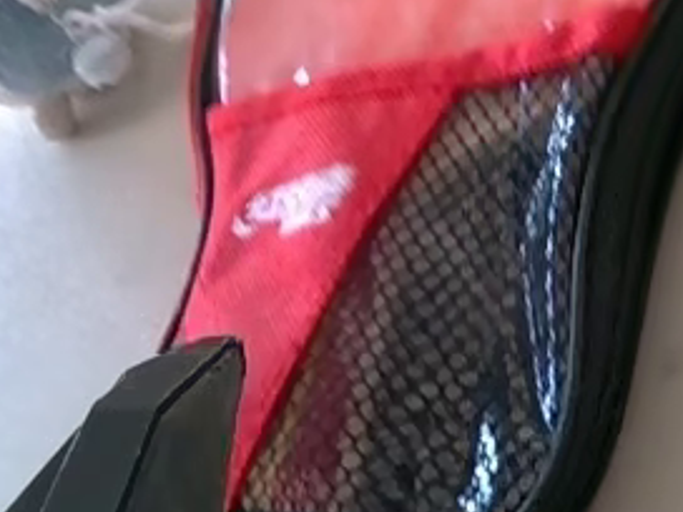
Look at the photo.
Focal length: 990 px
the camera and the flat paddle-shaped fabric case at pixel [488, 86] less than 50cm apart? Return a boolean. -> true
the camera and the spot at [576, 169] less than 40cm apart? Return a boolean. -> true
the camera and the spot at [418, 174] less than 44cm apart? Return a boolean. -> true
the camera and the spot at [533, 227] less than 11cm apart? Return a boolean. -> false
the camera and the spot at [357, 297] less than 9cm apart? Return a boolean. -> false
